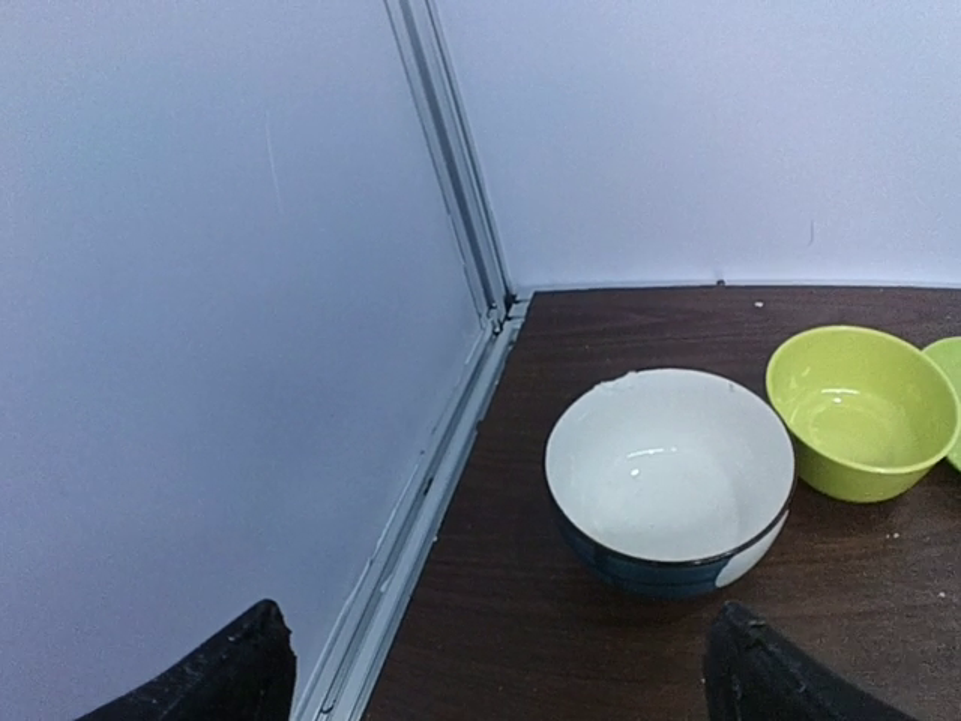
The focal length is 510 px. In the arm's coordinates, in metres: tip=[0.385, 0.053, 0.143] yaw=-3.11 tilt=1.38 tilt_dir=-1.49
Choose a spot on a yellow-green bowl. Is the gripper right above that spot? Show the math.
Yellow-green bowl: pixel (865, 404)
Going straight down, the gripper lands: below the image
Error right in the image ≈ 0.203 m
Error up in the image ≈ 0.150 m
Image right, in the arm's axes = (cos(yaw), sin(yaw)) = (cos(-3.11), sin(-3.11)) = (-1.000, -0.032)
Image up, in the arm's axes = (-sin(yaw), cos(yaw)) = (0.032, -1.000)
Move = error right · image right + error up · image up = 0.203 · (-1.000, -0.032) + 0.150 · (0.032, -1.000) = (-0.198, -0.156) m
New position = tip + move = (0.385, 0.053) + (-0.198, -0.156) = (0.187, -0.103) m
Length of the move = √((-0.198)² + (-0.156)²) = 0.252 m
Lined up (within 0.02 m)? 0.252 ≥ 0.02, so no
